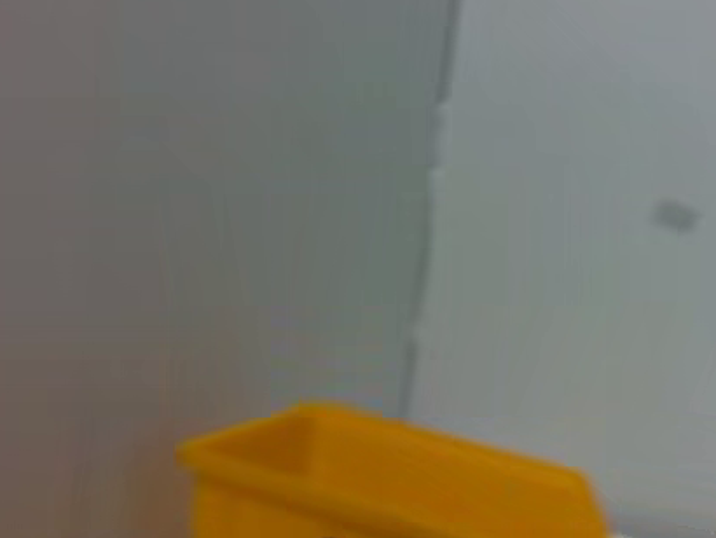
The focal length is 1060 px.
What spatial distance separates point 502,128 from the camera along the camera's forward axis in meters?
0.869

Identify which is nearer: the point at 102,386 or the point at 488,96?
the point at 102,386

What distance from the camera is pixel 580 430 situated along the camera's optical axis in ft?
2.868

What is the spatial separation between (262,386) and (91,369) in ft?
0.546

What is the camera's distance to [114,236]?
0.555m

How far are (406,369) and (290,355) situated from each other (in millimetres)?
203

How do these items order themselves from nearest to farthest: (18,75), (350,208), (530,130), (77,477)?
(18,75), (77,477), (350,208), (530,130)

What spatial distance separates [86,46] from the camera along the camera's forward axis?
517mm

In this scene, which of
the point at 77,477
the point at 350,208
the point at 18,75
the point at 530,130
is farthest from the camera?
the point at 530,130

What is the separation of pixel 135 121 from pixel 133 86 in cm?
1.8

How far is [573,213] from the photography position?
2.810 ft

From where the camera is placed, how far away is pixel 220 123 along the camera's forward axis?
0.617 meters

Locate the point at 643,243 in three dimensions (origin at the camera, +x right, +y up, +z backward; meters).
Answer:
(0.226, 0.020, -0.840)

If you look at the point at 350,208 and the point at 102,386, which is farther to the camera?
the point at 350,208

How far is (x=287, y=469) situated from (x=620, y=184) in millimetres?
370

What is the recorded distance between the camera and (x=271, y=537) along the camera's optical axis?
0.548m

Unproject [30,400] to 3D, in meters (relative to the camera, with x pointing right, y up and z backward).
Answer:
(-0.160, -0.065, -0.523)

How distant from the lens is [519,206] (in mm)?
871

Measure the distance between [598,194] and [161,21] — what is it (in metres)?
0.419

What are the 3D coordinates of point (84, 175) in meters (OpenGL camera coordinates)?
(-0.135, 0.046, -0.529)

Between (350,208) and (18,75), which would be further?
(350,208)

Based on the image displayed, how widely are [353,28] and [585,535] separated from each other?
367 millimetres

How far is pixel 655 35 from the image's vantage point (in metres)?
0.823
